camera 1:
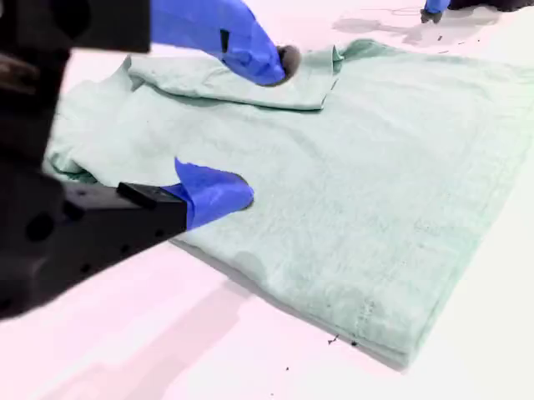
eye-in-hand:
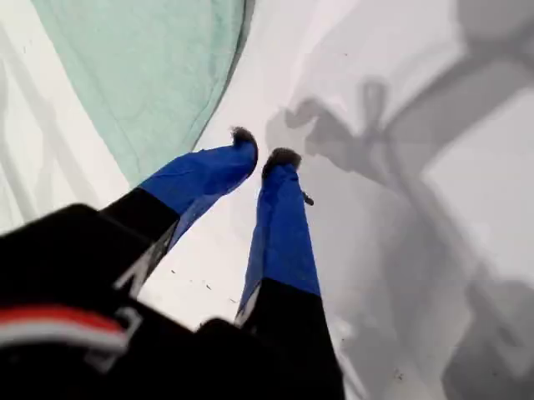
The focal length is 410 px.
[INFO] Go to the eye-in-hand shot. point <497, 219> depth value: 5.0 inches
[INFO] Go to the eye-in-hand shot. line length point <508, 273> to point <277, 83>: 4.3 inches
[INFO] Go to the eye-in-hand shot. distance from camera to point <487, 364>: 5.7 inches
